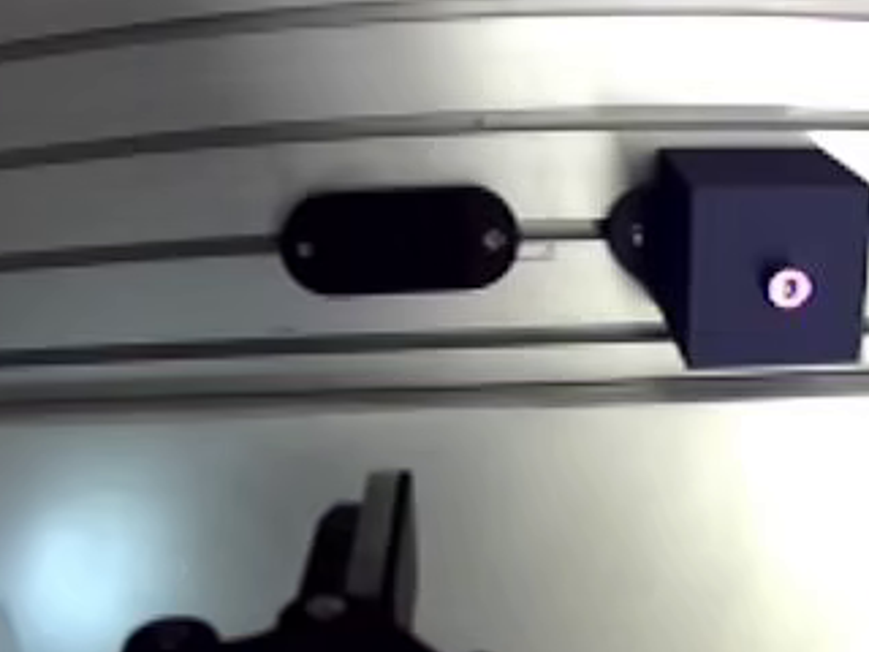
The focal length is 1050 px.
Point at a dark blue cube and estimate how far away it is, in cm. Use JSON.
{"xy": [767, 259], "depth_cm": 39.1}
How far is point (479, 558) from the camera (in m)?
0.52
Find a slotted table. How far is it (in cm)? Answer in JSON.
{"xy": [156, 93], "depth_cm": 42.9}
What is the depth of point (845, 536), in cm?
51.6
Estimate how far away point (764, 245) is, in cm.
38.8
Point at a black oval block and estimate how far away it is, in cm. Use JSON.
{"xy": [397, 240], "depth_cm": 44.1}
